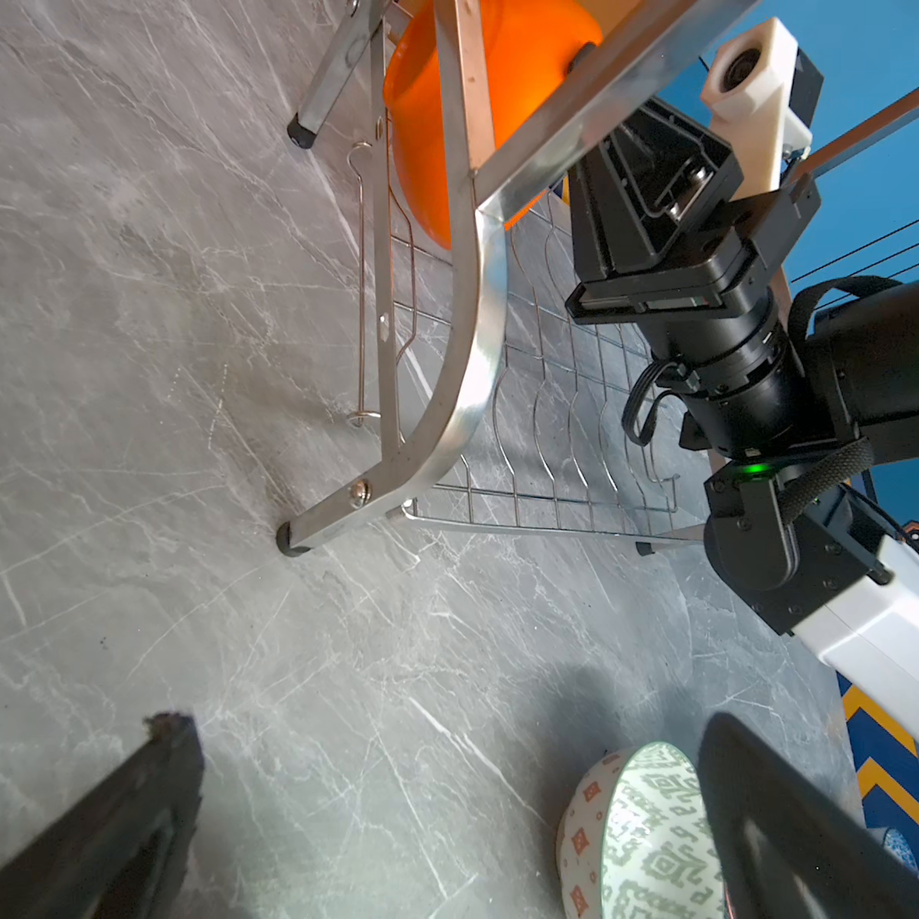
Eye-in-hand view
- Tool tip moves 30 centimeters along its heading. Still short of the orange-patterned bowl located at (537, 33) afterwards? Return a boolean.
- False
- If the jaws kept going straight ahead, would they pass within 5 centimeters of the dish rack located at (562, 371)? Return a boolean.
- False
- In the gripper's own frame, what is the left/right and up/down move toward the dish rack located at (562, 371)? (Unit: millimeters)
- Right: 95 millimeters, down: 50 millimeters
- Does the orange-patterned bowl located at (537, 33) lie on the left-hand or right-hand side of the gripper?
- Right
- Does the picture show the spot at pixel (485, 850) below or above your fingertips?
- Below
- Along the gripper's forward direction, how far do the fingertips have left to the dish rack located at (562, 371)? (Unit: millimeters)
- 350 millimeters
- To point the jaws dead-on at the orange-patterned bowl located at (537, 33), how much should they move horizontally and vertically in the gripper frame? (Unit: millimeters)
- Right: 35 millimeters, up: 133 millimeters
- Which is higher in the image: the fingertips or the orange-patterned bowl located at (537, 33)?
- The orange-patterned bowl located at (537, 33)
